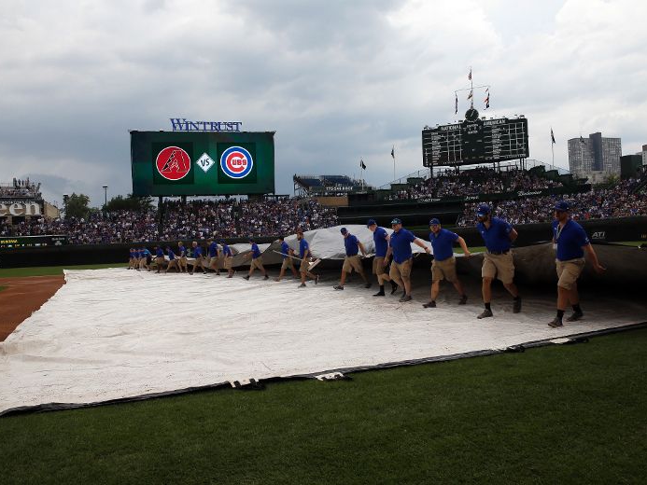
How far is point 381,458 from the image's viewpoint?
2873mm

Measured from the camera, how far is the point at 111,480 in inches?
109

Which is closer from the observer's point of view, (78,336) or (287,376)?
(287,376)

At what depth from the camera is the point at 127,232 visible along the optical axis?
43.7m

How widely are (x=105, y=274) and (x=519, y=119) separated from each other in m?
39.5

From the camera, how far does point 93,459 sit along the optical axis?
10.0ft

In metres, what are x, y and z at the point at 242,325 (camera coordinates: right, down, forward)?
(-1.19, 1.21, 7.83)

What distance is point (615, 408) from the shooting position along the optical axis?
134 inches

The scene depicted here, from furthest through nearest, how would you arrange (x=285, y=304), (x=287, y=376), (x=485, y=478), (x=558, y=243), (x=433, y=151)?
1. (x=433, y=151)
2. (x=285, y=304)
3. (x=558, y=243)
4. (x=287, y=376)
5. (x=485, y=478)

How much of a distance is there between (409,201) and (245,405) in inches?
1906

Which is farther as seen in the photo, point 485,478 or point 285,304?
point 285,304

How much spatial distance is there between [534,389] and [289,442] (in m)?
1.90

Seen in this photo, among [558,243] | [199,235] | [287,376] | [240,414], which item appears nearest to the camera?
[240,414]

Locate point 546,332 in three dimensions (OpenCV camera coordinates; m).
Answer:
(2.57, 1.04, 6.09)

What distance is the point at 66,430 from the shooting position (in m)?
3.57

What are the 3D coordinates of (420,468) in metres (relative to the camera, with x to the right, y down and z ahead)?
(0.50, 1.16, 2.72)

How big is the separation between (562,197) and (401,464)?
1865 inches

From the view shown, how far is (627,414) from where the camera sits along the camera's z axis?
3.30 m

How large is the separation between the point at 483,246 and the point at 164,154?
25136 millimetres

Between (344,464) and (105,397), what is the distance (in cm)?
243

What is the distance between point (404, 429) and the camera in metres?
3.26

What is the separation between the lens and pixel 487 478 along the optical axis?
102 inches

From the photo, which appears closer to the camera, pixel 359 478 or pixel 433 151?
pixel 359 478
